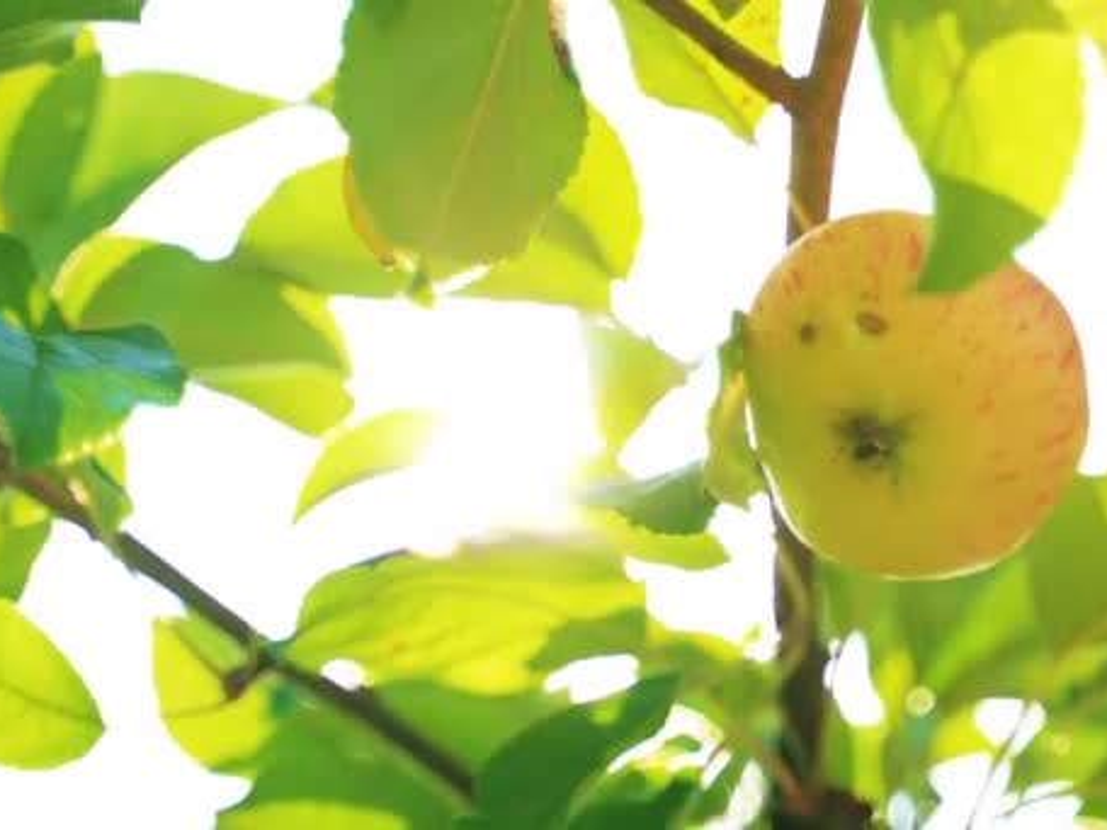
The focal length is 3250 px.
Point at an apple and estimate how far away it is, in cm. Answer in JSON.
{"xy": [909, 401], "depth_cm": 57.9}
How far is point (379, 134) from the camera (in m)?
0.539
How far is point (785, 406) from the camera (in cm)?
56.3
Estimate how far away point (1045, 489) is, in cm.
58.1
